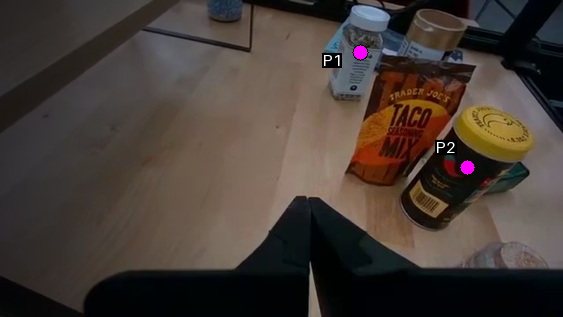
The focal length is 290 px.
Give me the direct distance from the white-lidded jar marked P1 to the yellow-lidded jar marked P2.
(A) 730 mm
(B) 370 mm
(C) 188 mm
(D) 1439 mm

C

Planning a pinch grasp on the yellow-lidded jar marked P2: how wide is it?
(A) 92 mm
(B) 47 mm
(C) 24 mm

B

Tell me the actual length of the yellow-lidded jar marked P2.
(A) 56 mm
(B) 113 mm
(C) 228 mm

B

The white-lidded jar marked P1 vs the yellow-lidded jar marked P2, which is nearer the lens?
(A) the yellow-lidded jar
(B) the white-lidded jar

A

